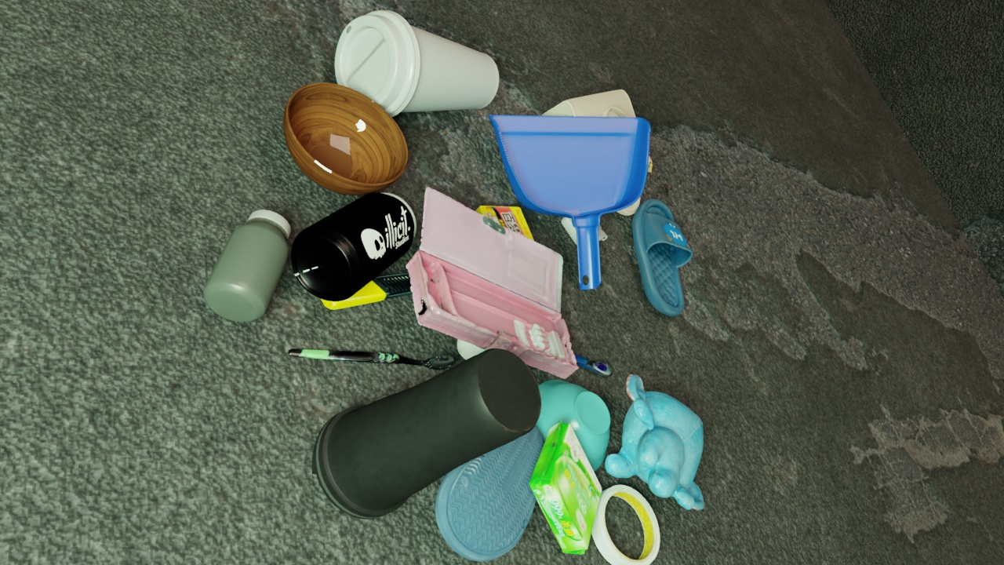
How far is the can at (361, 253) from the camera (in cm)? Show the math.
Edges: (298, 280), (413, 211)
Physical size across the view ≈ 14.2 cm
Apparent size = √((413 − 298)² + (280 − 211)²) = 134 px
Focal length ≈ 720 px
Distance = focal length × physical size ÷ apparent size = 720 × 14.2 ÷ 134 = 76.3 cm
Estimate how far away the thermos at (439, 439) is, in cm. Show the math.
Edges: (321, 484), (535, 377)
Physical size across the view ≈ 20.9 cm
Apparent size = √((535 − 321)² + (484 − 377)²) = 239 px
Distance = focal length × physical size ÷ apparent size = 720 × 20.9 ÷ 239 = 63.0 cm
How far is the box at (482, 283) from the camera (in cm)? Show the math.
Edges: (407, 267), (574, 353)
Physical size across the view ≈ 22.0 cm
Apparent size = √((574 − 407)² + (353 − 267)²) = 188 px
Distance = focal length × physical size ÷ apparent size = 720 × 22.0 ÷ 188 = 84.3 cm
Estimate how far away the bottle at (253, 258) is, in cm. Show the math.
Edges: (277, 213), (225, 318)
Physical size across the view ≈ 11.4 cm
Apparent size = √((277 − 225)² + (318 − 213)²) = 117 px
Distance = focal length × physical size ÷ apparent size = 720 × 11.4 ÷ 117 = 70.2 cm
